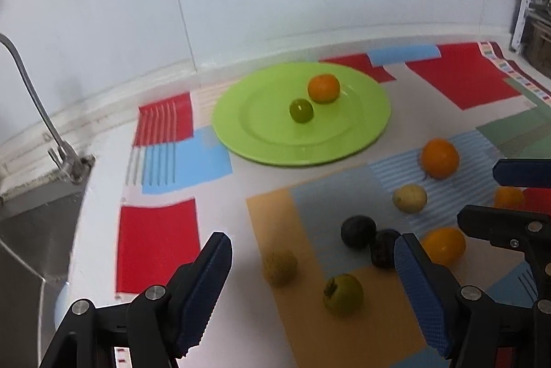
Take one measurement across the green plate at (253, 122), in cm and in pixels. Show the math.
Real size ≈ 21.7 cm
Edge pixels: (213, 114), (390, 114)
Size in the image = 390 − 213 = 177 px
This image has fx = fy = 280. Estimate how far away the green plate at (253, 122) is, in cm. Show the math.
Distance = focal length × real size ÷ size in the image = 280 × 21.7 ÷ 177 = 34.3 cm
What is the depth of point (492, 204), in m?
0.241
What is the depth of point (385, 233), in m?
0.201
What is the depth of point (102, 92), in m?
0.347
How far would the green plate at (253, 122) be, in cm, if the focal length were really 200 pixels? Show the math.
Distance = focal length × real size ÷ size in the image = 200 × 21.7 ÷ 177 = 24.5 cm
